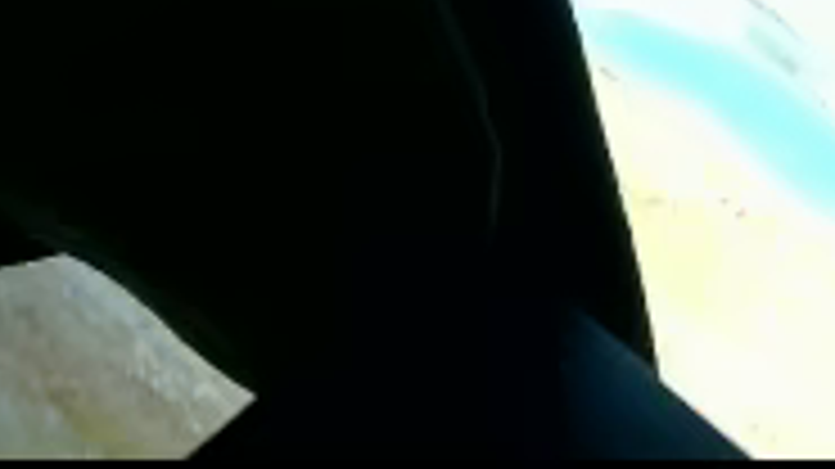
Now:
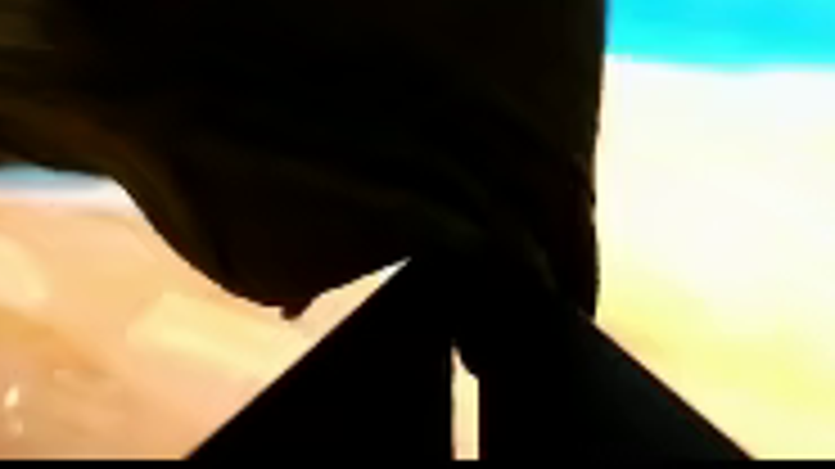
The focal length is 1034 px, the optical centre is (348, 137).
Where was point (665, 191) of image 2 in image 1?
out of view
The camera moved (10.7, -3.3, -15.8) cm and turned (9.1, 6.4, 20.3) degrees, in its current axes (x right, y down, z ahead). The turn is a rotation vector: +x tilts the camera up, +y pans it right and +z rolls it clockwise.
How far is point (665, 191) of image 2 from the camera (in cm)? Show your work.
Same point in image 1: out of view, so can't triangulate
Depth: about 33.3 cm
